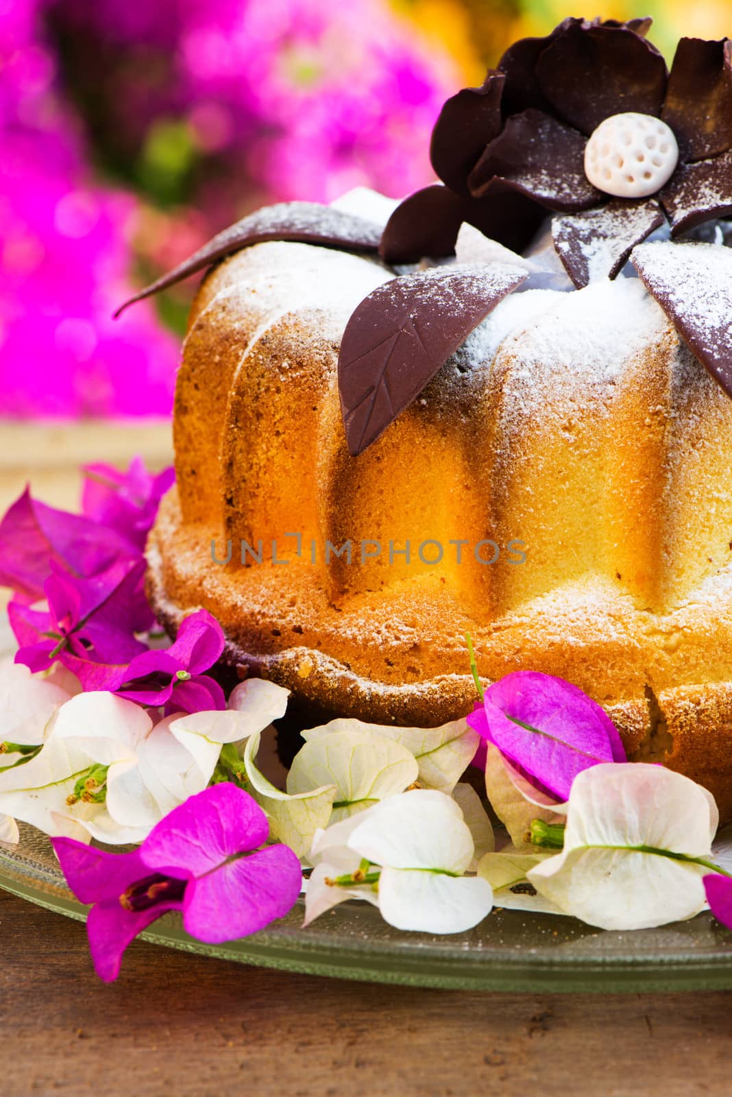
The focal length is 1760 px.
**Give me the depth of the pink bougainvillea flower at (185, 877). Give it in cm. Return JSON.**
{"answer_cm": 30.8}

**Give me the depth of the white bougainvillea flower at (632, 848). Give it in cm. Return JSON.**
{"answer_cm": 31.1}

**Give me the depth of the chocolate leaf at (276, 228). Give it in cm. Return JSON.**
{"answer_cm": 40.3}

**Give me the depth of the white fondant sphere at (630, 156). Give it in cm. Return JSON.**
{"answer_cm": 36.6}

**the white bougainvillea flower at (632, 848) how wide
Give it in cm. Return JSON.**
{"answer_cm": 3.3}

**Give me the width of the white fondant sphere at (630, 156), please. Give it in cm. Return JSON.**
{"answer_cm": 2.0}

